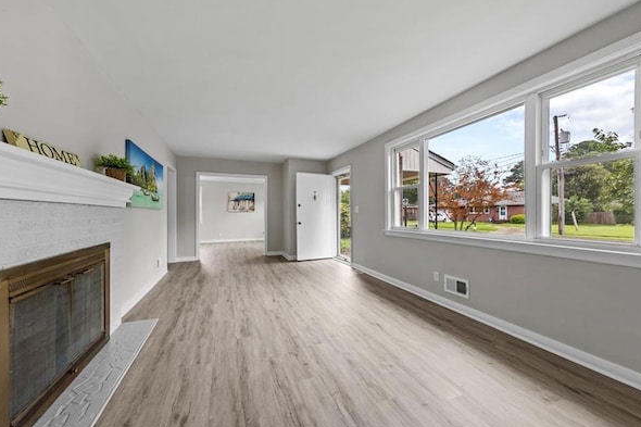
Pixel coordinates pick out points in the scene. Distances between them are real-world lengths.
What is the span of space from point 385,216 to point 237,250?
4712 millimetres

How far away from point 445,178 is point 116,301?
3.61 metres

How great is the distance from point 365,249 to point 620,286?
3059 millimetres

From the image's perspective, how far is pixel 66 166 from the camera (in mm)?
1354

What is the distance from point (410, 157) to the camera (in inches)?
145

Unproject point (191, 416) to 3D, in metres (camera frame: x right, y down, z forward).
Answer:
(-0.67, 1.05, 1.31)

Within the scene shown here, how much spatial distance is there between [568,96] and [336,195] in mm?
4204

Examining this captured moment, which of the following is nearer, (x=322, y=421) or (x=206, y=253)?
(x=322, y=421)

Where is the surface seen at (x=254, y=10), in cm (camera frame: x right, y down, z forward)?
(-41, -124, 161)

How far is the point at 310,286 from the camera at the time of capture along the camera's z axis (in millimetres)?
3682

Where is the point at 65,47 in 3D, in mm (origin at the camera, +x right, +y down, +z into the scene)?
(-1702, -1106, 1714)

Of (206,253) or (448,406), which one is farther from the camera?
(206,253)

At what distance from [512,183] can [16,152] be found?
10.6 feet

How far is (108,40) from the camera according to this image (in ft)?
6.12

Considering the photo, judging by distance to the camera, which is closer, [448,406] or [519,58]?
[448,406]

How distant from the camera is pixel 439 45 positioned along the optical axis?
6.45ft

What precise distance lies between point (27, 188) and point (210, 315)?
1871 mm

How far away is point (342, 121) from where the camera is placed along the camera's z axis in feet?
11.6

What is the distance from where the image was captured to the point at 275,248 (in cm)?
633

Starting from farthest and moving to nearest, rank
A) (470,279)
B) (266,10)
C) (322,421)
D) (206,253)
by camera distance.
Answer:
1. (206,253)
2. (470,279)
3. (266,10)
4. (322,421)

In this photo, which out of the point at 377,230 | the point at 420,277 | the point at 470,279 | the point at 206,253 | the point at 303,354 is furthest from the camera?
the point at 206,253

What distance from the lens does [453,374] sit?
169 cm

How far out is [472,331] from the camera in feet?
7.49
